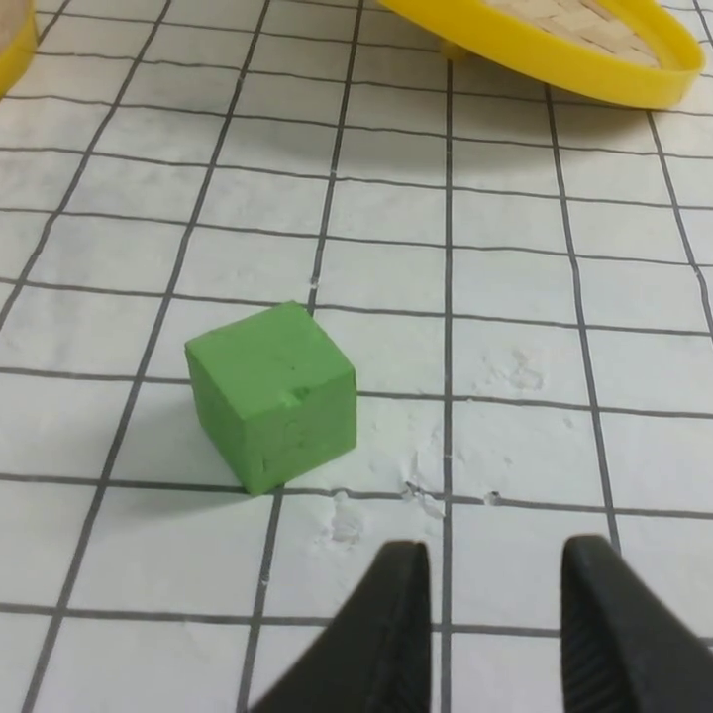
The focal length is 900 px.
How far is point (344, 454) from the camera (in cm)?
26.5
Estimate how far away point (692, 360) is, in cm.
31.1
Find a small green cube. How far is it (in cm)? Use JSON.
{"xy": [268, 367], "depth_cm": 23.8}
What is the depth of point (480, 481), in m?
0.264
